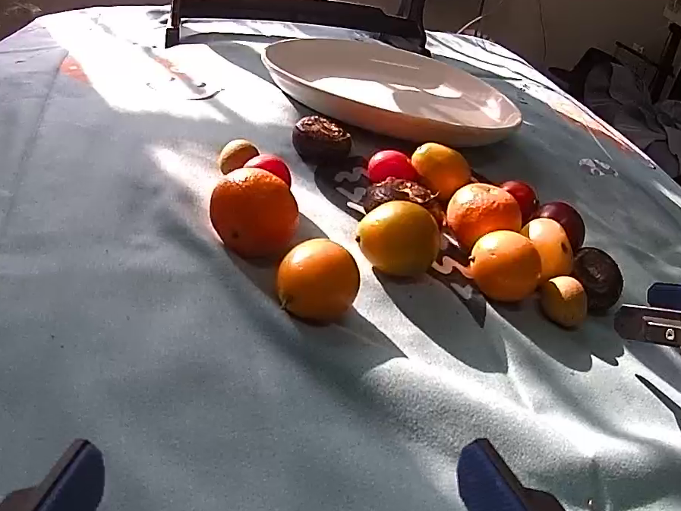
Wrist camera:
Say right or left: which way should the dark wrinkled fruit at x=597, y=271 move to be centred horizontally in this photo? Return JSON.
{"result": "left"}

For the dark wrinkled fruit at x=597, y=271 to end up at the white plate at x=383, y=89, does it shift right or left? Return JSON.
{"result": "left"}

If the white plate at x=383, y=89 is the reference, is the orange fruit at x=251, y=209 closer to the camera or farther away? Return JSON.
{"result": "closer"}

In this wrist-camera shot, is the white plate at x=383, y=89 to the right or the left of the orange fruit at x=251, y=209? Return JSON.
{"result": "right"}

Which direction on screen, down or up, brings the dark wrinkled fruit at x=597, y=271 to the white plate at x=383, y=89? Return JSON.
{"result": "up"}

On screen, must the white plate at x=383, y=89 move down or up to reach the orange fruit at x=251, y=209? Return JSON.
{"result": "down"}

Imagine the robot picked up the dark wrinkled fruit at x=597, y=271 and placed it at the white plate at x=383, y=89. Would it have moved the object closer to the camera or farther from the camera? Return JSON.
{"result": "farther"}

